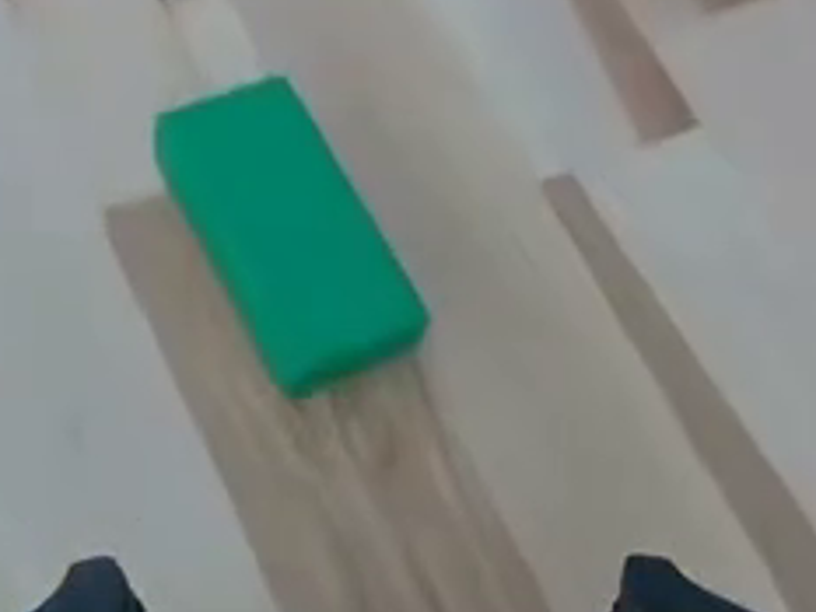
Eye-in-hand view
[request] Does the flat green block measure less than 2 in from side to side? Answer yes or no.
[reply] Yes.
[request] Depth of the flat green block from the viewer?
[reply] That's 8.5 in.
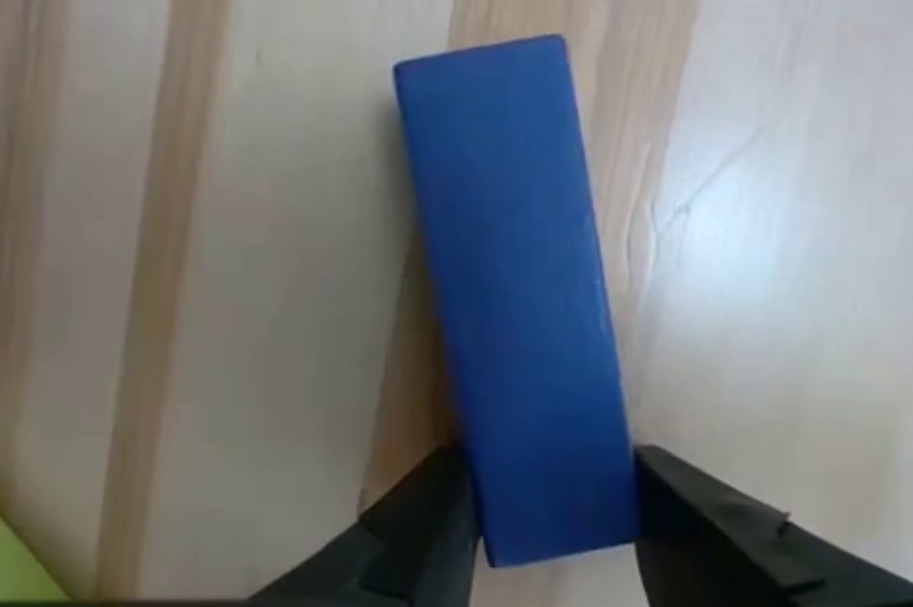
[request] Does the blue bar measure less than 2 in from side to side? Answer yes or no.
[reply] Yes.
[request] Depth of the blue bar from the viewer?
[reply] That's 3.6 in.
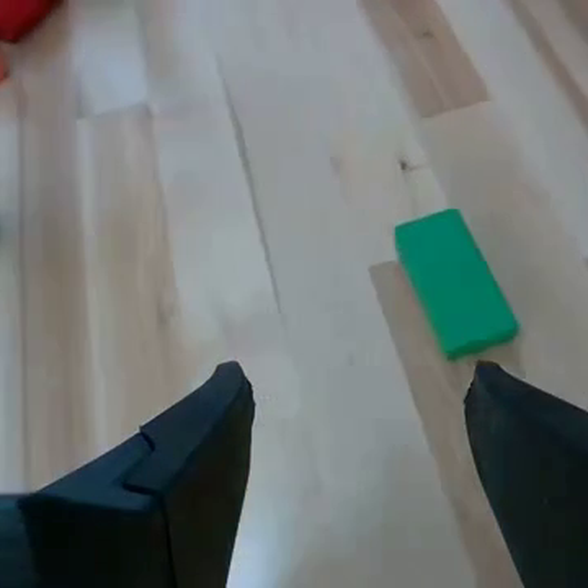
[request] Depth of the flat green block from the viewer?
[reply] That's 8.5 in.
